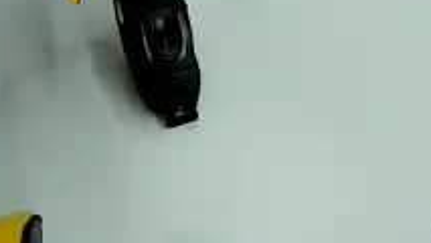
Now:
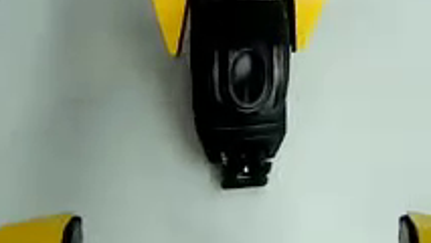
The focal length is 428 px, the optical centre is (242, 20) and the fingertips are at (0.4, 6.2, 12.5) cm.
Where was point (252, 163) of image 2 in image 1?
[184, 104]
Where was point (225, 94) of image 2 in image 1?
[154, 51]
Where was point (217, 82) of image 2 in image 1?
[147, 46]
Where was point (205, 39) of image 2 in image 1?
[130, 18]
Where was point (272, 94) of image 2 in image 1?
[183, 46]
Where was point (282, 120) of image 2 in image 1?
[195, 67]
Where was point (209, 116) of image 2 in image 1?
[147, 80]
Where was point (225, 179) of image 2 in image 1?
[167, 121]
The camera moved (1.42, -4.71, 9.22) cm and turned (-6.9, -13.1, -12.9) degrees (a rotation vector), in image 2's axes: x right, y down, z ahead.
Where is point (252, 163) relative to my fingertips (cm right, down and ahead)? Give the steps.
Same point in image 1: (184, 104)
Lens distortion: small
Corrected for the turn = (184, 104) rotated by (6.9, 13.1, 12.9) degrees = (271, 47)
Shift in y = 47 - 163 = -116 px
Pixels from centre = 47 - 20 = 27 px
Depth = (focal length * move down - pixels from centre * move ahead) / shift = (428 * (-4.71) - 27 * 9.22) / (-116) = (-2015.88 - 248.94) / (-116) = -2264.82 / (-116) = 19.5 cm
Right of the camera ~ 0.5 cm
Down from the camera ~ 6.8 cm
From the fingertips = (right, down, depth) - fingertips = (0.5, 6.8, 19.5) - (0.4, 6.2, 12.5) = (0.1, 0.6, 7.0) cm
Between the fingers? no
